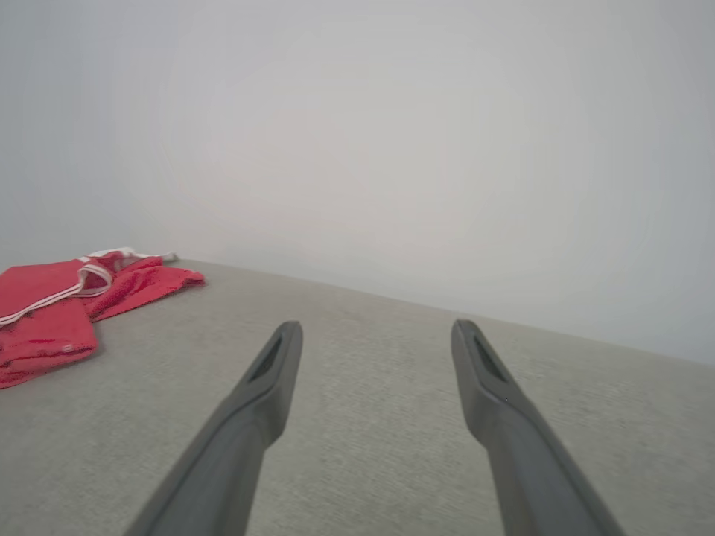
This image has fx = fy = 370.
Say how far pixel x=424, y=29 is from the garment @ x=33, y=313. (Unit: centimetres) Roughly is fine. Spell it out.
Fifty-three centimetres.
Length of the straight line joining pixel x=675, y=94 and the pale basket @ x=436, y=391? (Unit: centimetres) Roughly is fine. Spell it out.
Pale basket not visible.
